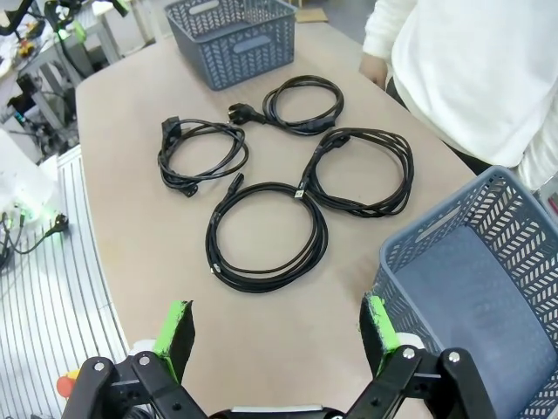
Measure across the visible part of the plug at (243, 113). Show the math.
Real size ≈ 5.5 cm
Endpoints: (228, 115), (258, 112)
Size in the image = sqrt((258 - 228)^2 + (115 - 112)^2) = 30 px
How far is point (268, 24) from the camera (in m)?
0.539
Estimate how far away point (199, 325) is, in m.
0.382
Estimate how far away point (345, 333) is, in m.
0.364
